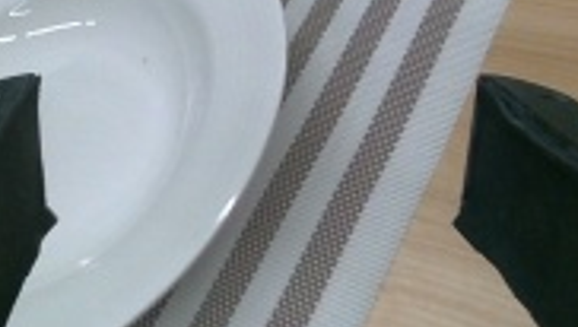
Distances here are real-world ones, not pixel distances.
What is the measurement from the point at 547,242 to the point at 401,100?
15.0 centimetres

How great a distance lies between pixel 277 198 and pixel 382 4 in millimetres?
87

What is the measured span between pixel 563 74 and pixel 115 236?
0.15 m

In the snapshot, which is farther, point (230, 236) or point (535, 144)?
point (230, 236)

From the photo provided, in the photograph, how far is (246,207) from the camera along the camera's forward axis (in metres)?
0.23

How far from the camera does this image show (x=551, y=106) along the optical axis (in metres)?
0.09

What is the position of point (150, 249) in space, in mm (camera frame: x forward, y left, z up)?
(195, 39, -24)

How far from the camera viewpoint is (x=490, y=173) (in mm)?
99

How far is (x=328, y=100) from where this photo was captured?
9.64 inches

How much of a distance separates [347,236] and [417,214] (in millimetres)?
21

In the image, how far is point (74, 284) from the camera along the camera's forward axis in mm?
200

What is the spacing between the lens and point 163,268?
18.7 centimetres

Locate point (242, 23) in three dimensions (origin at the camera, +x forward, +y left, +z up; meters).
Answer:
(0.231, 0.016, 0.047)

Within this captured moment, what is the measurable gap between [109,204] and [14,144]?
0.555 ft

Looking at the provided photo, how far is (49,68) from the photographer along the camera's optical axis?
0.952 feet

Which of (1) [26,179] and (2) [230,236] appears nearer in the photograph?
(1) [26,179]

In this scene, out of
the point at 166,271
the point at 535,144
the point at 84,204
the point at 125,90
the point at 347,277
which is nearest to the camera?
the point at 535,144

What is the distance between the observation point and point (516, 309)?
0.628 ft

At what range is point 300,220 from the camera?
8.79 inches

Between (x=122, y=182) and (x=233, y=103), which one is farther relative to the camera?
(x=122, y=182)

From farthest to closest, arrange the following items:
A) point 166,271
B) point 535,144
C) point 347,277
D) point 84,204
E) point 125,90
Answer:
point 125,90
point 84,204
point 347,277
point 166,271
point 535,144

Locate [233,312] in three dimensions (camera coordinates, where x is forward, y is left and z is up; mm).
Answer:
(214, 17, -45)
